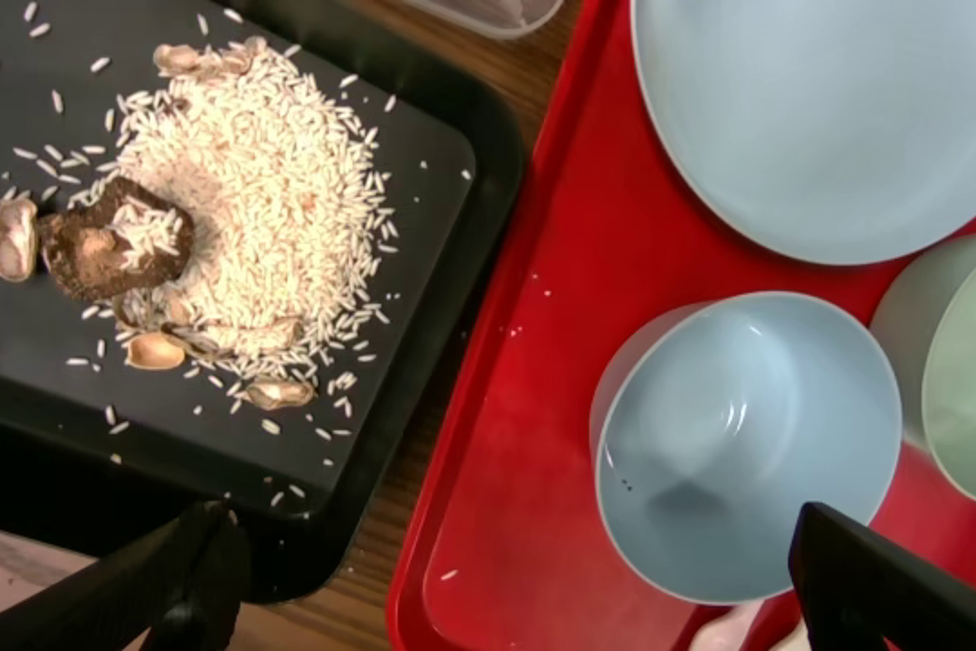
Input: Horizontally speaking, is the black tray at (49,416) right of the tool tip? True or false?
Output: false
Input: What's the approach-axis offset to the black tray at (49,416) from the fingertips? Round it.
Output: 4 in or so.
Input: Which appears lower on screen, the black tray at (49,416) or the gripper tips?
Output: The gripper tips are lower in the picture.
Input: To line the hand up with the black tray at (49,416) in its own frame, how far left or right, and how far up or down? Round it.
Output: You'd move 7 in left and 2 in down.
